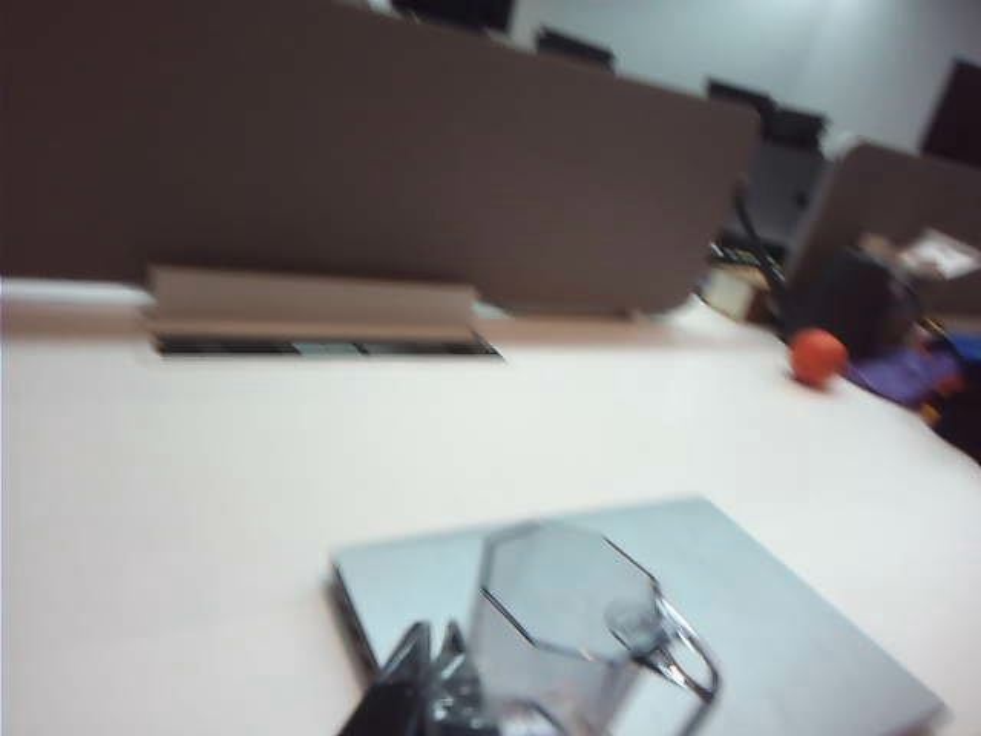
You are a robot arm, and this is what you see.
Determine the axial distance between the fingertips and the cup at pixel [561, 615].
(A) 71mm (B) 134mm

(B)

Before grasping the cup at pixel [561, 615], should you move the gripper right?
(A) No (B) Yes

(B)

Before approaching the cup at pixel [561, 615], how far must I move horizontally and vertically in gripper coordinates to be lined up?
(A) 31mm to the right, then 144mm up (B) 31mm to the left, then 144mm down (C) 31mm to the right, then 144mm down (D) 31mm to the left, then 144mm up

(C)

